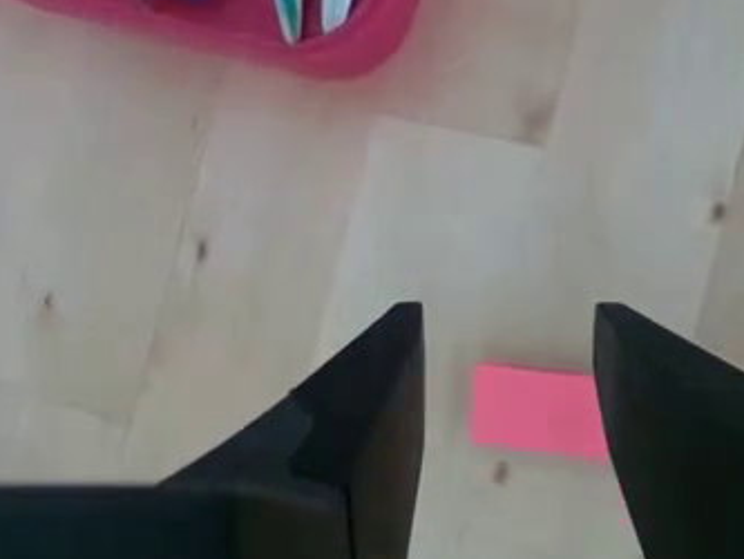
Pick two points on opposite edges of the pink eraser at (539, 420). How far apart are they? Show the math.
True size ≈ 1.9 cm
Edge pixels: (537, 449), (545, 371)
Size in pixels = √((545 − 537)² + (449 − 371)²) = 78 px
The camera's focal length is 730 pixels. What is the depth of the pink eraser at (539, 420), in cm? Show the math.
Distance = focal length × true size ÷ size in pixels = 730 × 1.9 ÷ 78 = 17.8 cm
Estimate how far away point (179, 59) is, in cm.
20.8
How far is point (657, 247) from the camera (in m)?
0.18
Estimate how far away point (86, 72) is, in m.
0.21
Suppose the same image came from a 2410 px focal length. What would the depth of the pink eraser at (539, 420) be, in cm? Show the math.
Distance = focal length × true size ÷ size in pixels = 2410 × 1.9 ÷ 78 = 58.7 cm
